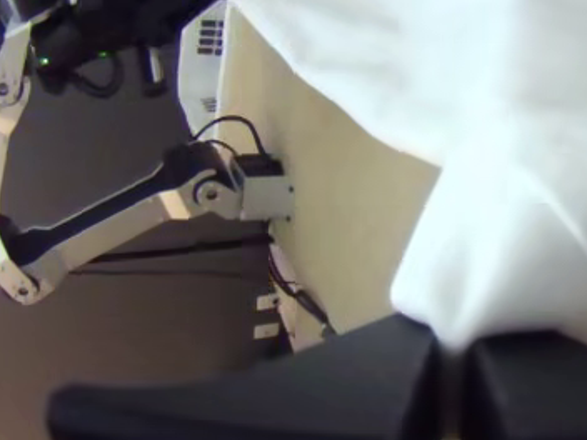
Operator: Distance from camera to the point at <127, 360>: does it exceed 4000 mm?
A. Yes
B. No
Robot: B. No
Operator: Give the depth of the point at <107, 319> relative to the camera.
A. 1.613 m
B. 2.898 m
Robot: A. 1.613 m
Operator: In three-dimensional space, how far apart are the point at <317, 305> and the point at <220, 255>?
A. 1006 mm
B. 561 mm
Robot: A. 1006 mm
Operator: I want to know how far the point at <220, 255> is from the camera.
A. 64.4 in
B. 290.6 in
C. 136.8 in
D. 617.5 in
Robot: A. 64.4 in
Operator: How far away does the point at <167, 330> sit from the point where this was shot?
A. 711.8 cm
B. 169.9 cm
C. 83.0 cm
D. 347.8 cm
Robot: B. 169.9 cm
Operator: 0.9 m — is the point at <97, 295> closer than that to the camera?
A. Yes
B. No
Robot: B. No
